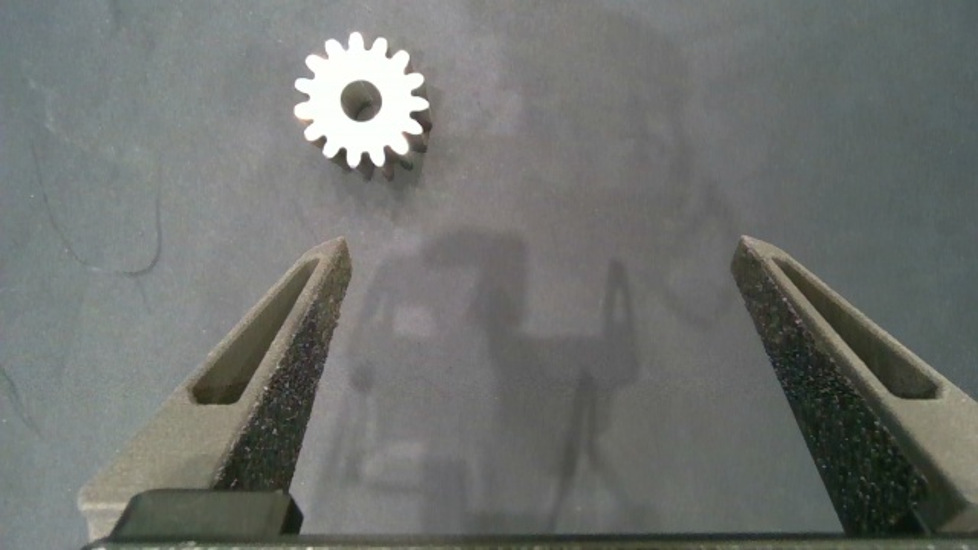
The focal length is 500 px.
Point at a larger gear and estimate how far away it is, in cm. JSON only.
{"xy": [361, 104], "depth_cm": 20.6}
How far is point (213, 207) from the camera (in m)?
0.21
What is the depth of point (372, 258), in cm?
22.2
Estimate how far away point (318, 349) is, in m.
0.11
